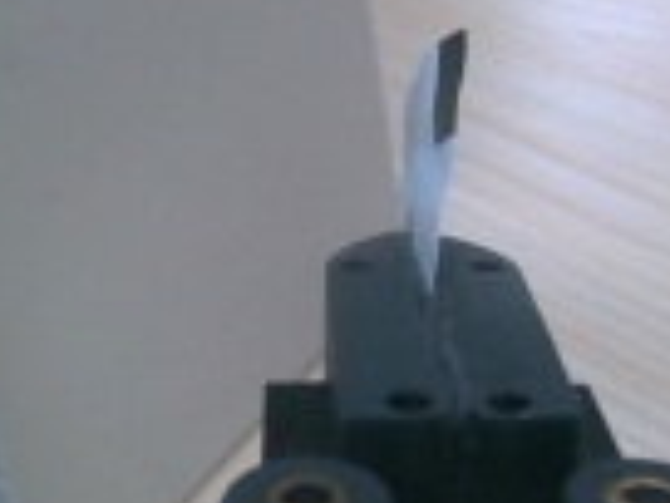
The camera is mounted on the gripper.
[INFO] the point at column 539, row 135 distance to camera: 308 mm
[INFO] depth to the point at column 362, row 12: 223 mm
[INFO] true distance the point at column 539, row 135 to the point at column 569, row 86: 24 mm
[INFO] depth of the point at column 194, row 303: 215 mm
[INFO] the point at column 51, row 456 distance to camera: 197 mm
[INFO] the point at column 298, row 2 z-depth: 205 mm
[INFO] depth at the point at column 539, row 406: 82 mm
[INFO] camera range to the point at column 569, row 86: 321 mm
